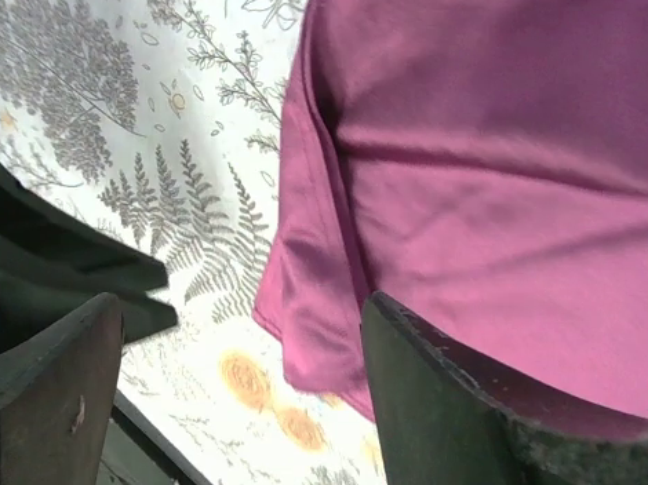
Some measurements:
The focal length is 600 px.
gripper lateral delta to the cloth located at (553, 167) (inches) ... right 4
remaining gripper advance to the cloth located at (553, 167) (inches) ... 2
